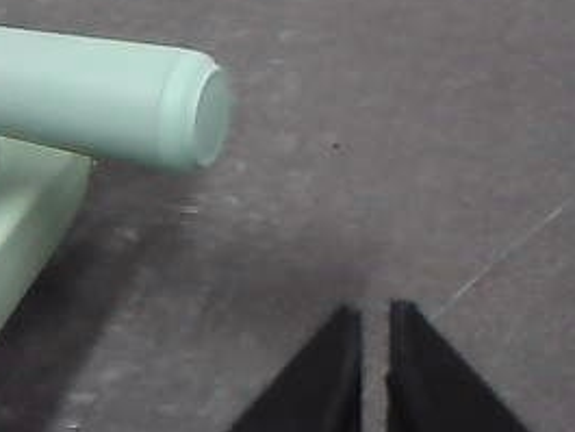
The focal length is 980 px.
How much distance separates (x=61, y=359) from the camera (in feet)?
1.110

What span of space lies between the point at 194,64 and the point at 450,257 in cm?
17.5

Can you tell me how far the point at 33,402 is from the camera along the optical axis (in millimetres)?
322

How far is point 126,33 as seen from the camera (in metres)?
0.559

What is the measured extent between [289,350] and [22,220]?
0.099 m

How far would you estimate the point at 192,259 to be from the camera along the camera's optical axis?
0.383 meters

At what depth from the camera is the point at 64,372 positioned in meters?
0.332

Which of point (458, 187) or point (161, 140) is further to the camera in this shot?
point (458, 187)

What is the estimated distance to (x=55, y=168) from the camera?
12.86 inches

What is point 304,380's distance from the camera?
102 millimetres

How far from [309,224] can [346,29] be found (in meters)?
0.204

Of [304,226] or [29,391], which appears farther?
[304,226]

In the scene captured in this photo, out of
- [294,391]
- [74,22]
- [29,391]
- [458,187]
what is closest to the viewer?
[294,391]

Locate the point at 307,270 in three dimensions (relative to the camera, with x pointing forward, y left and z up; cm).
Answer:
(37.7, -0.8, -2.0)

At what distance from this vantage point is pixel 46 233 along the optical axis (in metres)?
0.327

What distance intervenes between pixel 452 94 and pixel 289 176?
11.8 cm

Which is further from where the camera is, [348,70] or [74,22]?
[74,22]

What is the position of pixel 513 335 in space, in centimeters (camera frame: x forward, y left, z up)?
(34.7, -8.0, -4.2)

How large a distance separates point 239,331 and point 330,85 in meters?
0.195

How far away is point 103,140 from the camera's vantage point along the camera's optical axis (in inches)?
9.67

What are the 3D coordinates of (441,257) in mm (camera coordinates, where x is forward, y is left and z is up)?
(384, -60, -16)

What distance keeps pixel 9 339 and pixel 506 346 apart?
0.169 m

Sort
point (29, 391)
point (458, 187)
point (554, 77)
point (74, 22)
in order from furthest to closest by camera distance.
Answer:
point (74, 22)
point (554, 77)
point (458, 187)
point (29, 391)
